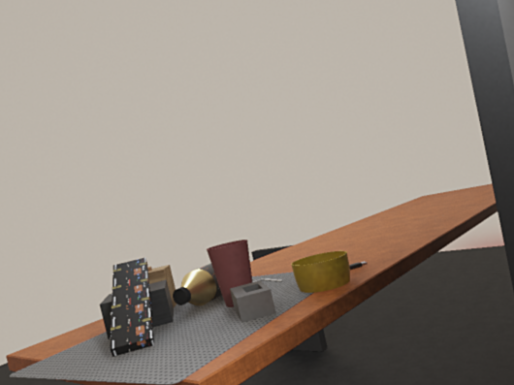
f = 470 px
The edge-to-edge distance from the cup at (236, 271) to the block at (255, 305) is 18 mm.
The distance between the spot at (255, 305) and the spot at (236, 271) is 114 mm.
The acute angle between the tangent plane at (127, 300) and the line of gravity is 64 degrees.
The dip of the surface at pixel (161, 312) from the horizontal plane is 90 degrees.
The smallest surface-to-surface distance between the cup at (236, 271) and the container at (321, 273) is 70 mm.
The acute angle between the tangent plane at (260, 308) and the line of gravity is 0 degrees.
